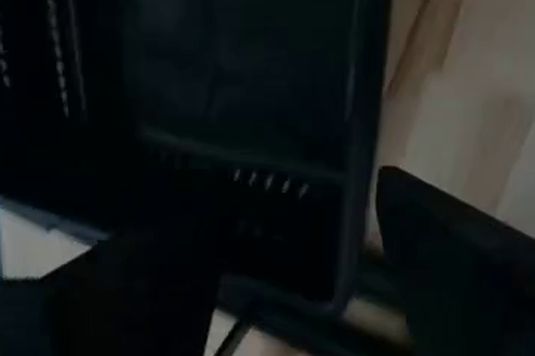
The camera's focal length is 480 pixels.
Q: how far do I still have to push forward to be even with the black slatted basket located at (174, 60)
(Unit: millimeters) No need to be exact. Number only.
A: 138
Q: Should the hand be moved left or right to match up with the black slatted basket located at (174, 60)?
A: left
